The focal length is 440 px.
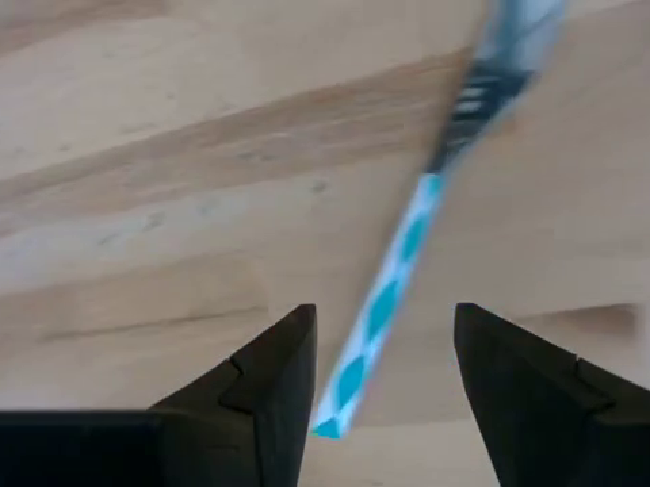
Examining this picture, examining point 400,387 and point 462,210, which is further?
point 400,387

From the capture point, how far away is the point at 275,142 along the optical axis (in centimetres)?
14.6

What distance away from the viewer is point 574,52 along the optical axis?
119mm

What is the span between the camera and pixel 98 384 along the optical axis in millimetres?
212

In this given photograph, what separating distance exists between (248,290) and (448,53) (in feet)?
0.361

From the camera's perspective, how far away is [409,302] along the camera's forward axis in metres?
0.163

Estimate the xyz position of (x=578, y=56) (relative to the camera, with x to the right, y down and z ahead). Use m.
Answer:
(0.072, -0.053, 0.120)

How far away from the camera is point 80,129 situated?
0.513 ft

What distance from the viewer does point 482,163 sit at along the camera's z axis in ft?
0.448

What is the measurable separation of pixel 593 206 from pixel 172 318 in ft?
0.540

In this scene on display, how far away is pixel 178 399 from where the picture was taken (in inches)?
2.40

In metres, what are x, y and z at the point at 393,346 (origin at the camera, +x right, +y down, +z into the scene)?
(0.027, 0.041, 0.173)

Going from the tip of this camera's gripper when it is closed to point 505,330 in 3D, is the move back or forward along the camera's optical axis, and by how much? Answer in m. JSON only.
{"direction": "back", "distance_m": 0.024}

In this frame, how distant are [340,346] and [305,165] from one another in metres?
0.076

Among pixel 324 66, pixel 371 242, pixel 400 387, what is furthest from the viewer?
pixel 400 387

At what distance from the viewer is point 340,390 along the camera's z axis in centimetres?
17.5

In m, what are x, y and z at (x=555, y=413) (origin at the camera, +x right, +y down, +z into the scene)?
(0.034, 0.025, 0.062)

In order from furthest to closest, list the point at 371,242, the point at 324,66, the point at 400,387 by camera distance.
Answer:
the point at 400,387 → the point at 371,242 → the point at 324,66

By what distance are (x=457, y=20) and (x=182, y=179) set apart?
103mm

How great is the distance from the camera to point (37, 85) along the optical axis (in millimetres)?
152

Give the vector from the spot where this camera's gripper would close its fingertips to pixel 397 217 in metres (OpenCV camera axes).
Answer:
(0.010, -0.028, 0.041)

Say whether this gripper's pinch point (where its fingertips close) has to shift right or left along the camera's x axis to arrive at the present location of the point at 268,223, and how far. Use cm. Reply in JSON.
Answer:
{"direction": "left", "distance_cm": 3.5}

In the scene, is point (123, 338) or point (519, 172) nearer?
point (519, 172)

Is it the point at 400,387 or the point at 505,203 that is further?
the point at 400,387

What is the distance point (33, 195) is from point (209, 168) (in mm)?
75

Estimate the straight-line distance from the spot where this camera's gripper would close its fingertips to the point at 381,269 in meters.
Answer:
0.050
